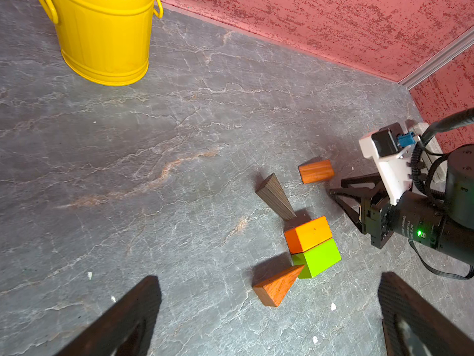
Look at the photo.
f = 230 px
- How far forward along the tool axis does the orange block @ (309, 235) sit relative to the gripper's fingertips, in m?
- Around 0.165 m
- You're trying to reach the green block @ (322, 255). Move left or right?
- Right
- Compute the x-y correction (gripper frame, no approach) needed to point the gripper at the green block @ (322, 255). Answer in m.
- Right: 0.071 m, then down: 0.159 m
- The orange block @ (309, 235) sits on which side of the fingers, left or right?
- Right
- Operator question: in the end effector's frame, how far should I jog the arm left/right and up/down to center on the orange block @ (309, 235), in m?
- Right: 0.053 m, then down: 0.137 m
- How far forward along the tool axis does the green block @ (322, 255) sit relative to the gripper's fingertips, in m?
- Around 0.152 m
